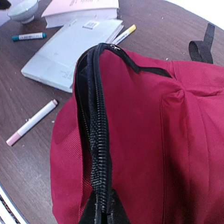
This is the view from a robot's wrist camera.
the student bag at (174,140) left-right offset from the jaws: 10 centimetres right
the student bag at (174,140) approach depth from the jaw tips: 11 centimetres
